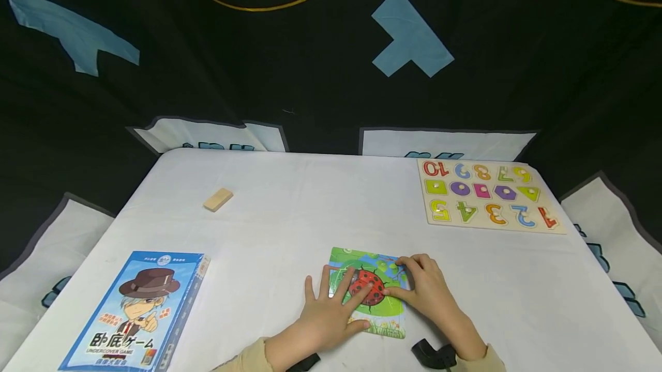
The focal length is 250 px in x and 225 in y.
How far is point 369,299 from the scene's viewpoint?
44.3 centimetres

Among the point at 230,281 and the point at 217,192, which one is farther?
the point at 217,192

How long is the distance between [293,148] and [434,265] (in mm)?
454

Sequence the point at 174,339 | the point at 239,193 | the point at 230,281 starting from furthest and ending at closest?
the point at 239,193, the point at 230,281, the point at 174,339

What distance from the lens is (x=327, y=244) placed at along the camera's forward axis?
1.664 ft

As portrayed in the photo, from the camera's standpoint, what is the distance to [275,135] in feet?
2.091

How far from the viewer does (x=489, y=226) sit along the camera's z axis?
538 millimetres

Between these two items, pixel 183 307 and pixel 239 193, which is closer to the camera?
pixel 183 307

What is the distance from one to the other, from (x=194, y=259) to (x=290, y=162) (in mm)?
341

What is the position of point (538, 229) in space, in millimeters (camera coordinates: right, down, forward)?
(428, 106, 536)

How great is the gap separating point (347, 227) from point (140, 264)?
381mm

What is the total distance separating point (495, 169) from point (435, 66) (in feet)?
1.179

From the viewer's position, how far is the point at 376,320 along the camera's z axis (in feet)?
1.365

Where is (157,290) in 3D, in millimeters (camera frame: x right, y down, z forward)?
(-295, 191, 410)

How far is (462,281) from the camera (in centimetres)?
45.6

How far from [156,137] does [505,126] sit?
0.842 metres

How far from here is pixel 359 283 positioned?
456 millimetres

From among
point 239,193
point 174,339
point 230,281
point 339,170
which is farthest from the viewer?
point 339,170

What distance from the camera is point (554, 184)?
24.37 inches

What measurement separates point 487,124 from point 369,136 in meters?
0.274

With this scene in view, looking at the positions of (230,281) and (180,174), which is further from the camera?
(180,174)

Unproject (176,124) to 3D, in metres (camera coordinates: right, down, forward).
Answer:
(-0.394, -0.165, 0.613)

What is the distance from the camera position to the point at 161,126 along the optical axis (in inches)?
23.94
